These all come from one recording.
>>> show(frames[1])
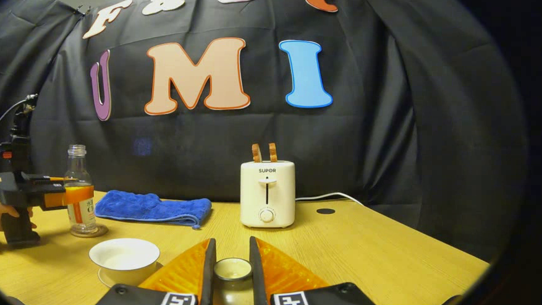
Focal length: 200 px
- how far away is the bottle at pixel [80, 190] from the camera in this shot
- Approximately 9.4 inches.
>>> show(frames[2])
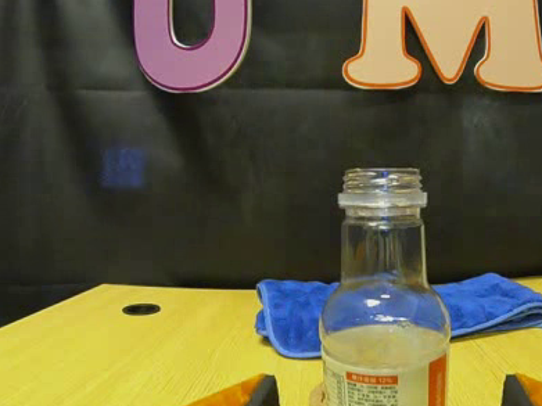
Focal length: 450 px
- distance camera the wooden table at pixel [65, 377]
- Approximately 14.0 inches.
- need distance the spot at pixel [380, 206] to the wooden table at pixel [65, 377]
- Approximately 13.8 inches.
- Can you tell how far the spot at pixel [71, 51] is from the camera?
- Approximately 26.5 inches.
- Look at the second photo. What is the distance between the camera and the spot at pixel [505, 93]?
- Approximately 21.5 inches.
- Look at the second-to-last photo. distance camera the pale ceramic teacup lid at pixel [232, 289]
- Approximately 3.5 inches.
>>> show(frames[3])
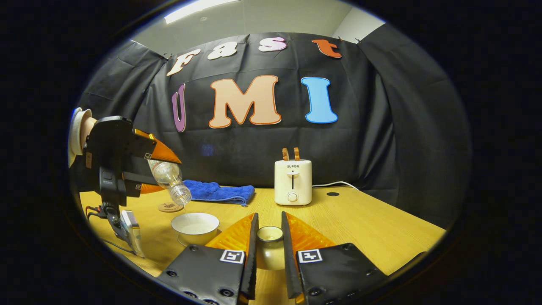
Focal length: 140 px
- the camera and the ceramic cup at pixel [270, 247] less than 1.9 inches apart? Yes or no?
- No.
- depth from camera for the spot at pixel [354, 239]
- Approximately 7.3 inches.
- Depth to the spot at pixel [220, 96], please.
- Approximately 26.2 inches.
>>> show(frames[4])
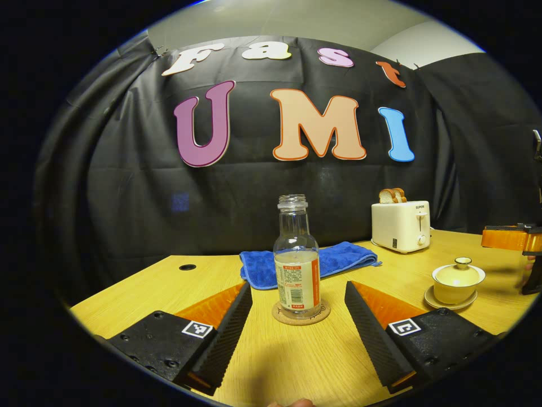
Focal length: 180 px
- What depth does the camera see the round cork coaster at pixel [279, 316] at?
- Approximately 9.0 inches.
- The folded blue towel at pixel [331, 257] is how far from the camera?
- Approximately 15.7 inches.
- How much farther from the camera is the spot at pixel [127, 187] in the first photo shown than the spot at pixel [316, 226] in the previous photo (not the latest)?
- 14.3 inches.
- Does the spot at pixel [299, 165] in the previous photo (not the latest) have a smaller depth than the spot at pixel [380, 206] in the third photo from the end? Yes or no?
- No.
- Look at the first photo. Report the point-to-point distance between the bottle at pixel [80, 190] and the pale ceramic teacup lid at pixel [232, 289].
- Approximately 14.5 inches.
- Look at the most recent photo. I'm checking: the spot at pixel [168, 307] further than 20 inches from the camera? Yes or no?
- No.
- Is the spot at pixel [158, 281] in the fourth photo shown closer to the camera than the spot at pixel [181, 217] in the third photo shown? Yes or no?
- No.
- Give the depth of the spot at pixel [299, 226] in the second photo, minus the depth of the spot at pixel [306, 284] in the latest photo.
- 16.2 inches.
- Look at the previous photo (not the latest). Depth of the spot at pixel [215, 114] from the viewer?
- Approximately 26.6 inches.
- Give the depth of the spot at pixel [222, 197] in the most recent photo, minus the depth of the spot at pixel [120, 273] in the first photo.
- 18.2 inches.
